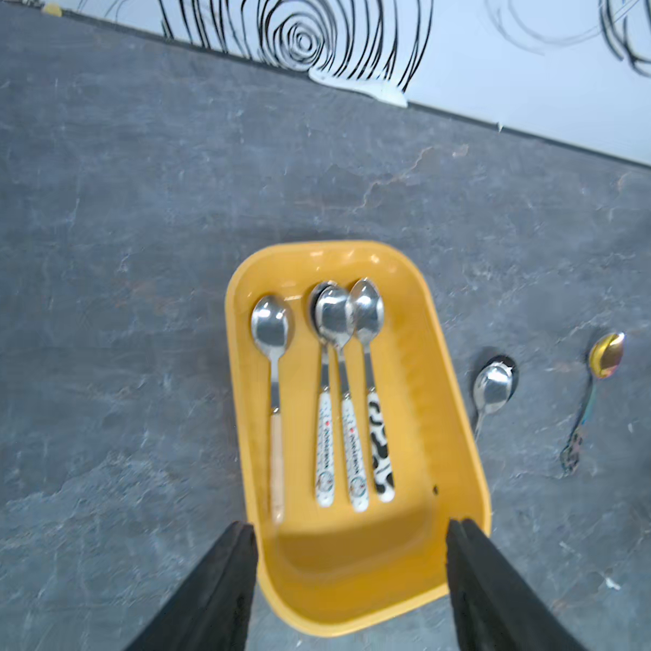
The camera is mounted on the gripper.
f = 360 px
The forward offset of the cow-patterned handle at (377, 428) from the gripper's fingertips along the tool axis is 17.9 centimeters.
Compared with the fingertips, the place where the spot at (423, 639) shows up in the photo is lower.
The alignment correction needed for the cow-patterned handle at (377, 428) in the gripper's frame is 2.3 centimeters to the right and 12.3 centimeters down.
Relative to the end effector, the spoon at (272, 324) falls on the left.
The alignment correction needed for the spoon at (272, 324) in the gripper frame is 6.6 centimeters to the left and 4.8 centimeters down.
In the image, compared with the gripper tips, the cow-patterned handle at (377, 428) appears higher.
